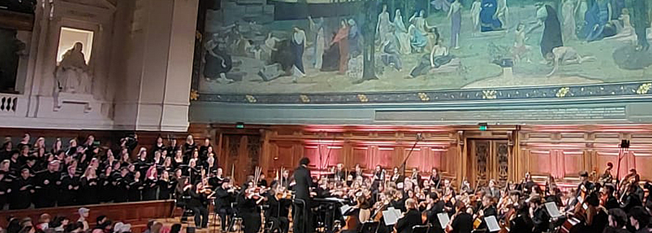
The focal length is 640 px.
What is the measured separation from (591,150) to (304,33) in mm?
9298

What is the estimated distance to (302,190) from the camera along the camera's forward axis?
40.2 ft

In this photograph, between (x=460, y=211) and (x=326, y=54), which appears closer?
(x=460, y=211)

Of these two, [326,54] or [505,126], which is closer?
[505,126]

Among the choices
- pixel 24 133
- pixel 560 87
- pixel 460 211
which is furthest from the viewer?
pixel 24 133

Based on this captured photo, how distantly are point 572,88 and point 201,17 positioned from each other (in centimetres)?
1188

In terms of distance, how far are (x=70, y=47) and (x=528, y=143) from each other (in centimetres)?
1326

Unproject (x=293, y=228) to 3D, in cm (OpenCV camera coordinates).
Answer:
(-52, 216, 1310)

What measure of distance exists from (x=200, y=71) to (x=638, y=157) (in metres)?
13.2

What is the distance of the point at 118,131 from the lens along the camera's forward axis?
20.0 meters

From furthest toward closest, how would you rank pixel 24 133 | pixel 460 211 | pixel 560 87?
1. pixel 24 133
2. pixel 560 87
3. pixel 460 211

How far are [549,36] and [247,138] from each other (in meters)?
9.71

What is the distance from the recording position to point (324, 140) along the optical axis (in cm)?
1880

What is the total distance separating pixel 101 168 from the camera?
16.7m

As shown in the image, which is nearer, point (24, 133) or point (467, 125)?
point (467, 125)

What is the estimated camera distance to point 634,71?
1292 cm

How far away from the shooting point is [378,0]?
713 inches

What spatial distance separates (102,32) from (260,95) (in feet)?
15.9

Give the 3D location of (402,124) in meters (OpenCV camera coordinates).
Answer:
(2.11, 0.20, 17.10)

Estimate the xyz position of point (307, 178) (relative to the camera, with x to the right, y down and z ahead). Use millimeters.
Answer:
(-239, 1114, 12127)

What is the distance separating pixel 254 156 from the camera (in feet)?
65.9

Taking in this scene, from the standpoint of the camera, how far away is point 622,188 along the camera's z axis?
1035 cm

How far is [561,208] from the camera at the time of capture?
32.8 ft
